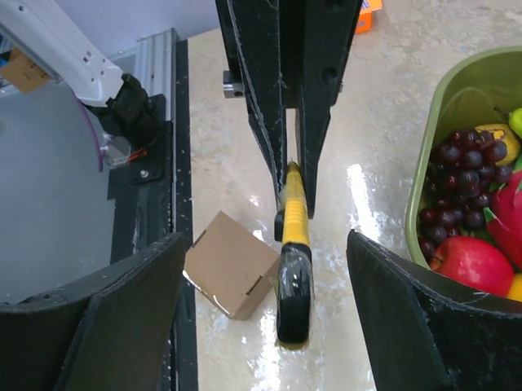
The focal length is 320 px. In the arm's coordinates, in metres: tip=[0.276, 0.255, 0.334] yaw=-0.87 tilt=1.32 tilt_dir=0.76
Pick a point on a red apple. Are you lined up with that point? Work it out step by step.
Red apple: at (470, 261)
Spot straight below the gripper: (322, 310)
Error right in the picture ≈ 0.159 m
Error up in the picture ≈ 0.032 m
Picture right, in the arm's axes = (cos(yaw), sin(yaw)) = (cos(-0.87), sin(-0.87)) = (0.645, -0.764)
Picture up, in the arm's axes = (-sin(yaw), cos(yaw)) = (0.764, 0.645)
Move = error right × picture right + error up × picture up = 0.159 × (0.645, -0.764) + 0.032 × (0.764, 0.645) = (0.127, -0.101) m
Target = tip + move = (0.276, 0.255) + (0.127, -0.101) = (0.403, 0.154) m
Distance to move = √(0.127² + (-0.101)²) = 0.162 m
Lined up (within 0.02 m)? 0.162 ≥ 0.02, so no
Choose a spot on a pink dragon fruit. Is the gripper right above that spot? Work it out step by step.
Pink dragon fruit: at (504, 215)
Spot straight below the gripper: (322, 310)
Error right in the picture ≈ 0.206 m
Error up in the picture ≈ 0.080 m
Picture right, in the arm's axes = (cos(yaw), sin(yaw)) = (cos(-0.87), sin(-0.87)) = (0.645, -0.764)
Picture up, in the arm's axes = (-sin(yaw), cos(yaw)) = (0.764, 0.645)
Move = error right × picture right + error up × picture up = 0.206 × (0.645, -0.764) + 0.080 × (0.764, 0.645) = (0.194, -0.106) m
Target = tip + move = (0.276, 0.255) + (0.194, -0.106) = (0.470, 0.149) m
Distance to move = √(0.194² + (-0.106)²) = 0.221 m
Lined up (within 0.02 m)? 0.221 ≥ 0.02, so no
